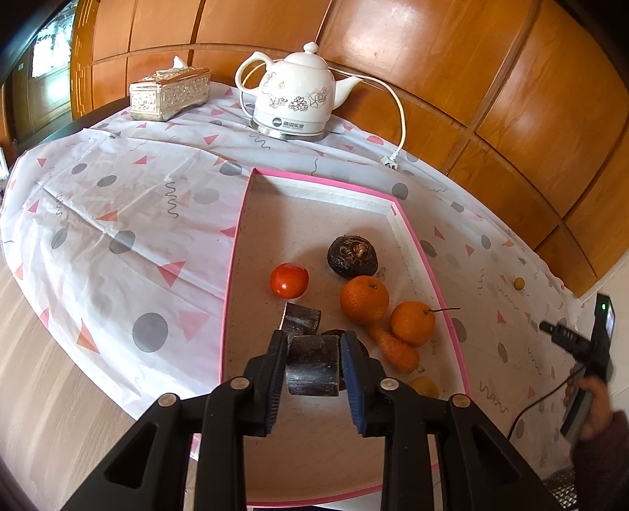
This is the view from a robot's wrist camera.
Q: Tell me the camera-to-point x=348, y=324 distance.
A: 7.7 inches.
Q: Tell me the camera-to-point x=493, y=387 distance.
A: 7.9 inches.
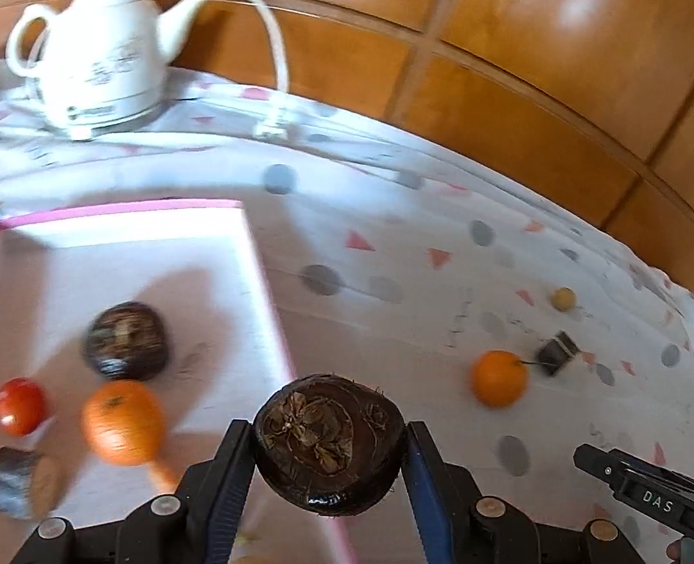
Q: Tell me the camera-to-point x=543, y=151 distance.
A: 19.3 inches.
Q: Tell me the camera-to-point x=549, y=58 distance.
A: 15.7 inches.
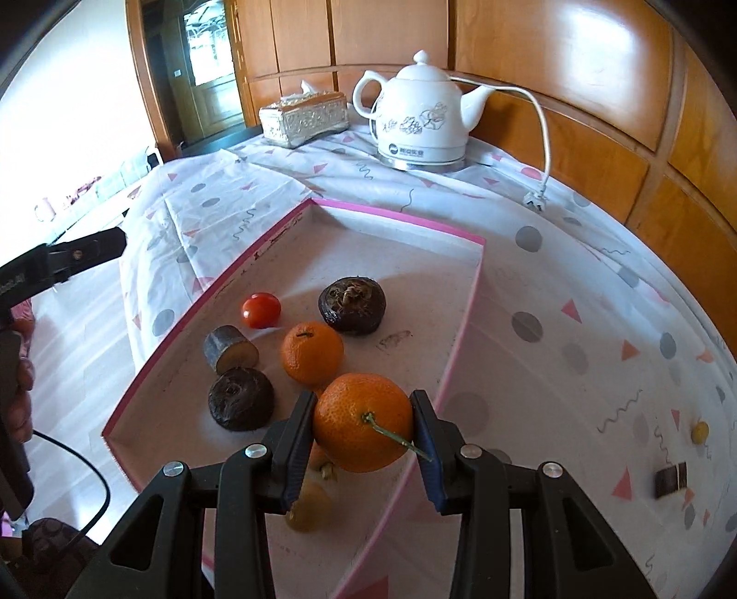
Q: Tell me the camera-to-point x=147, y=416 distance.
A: 6.3 inches.
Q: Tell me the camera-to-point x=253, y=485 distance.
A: 2.4 inches.
